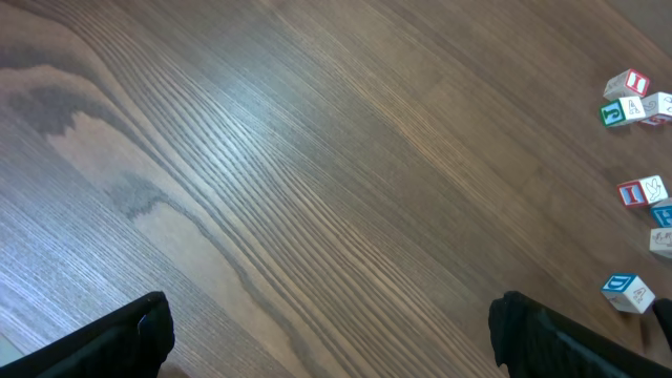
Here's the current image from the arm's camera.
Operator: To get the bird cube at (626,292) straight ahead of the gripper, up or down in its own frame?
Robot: Down
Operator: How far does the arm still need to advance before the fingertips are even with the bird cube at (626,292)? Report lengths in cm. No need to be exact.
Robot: Approximately 21 centimetres
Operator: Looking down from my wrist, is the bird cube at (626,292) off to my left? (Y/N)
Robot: N
